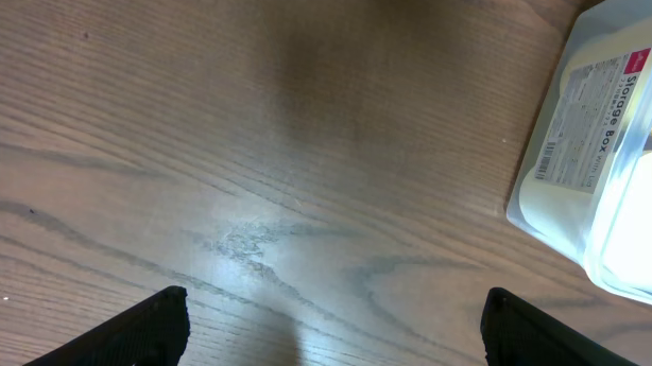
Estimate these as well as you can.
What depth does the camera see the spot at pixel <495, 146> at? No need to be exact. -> 26 centimetres.
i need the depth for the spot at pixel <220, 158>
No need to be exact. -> 25 centimetres.
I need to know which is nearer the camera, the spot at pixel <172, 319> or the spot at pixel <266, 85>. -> The spot at pixel <172, 319>.
